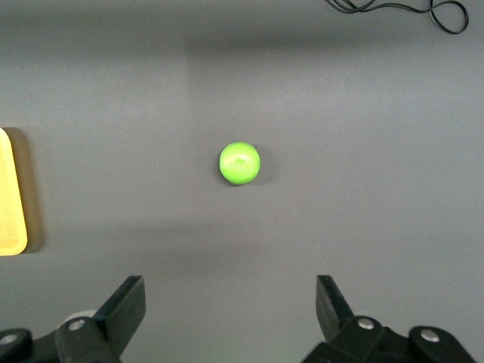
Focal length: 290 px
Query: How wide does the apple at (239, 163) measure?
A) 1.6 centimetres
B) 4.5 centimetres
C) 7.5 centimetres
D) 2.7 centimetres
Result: C
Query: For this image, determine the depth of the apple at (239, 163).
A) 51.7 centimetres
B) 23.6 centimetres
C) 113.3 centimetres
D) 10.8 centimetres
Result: A
